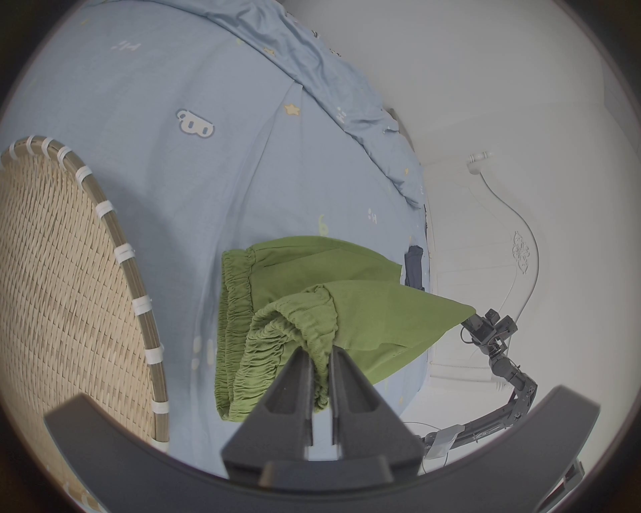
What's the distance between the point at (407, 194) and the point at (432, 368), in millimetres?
951
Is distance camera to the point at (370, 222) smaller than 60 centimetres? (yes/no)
yes
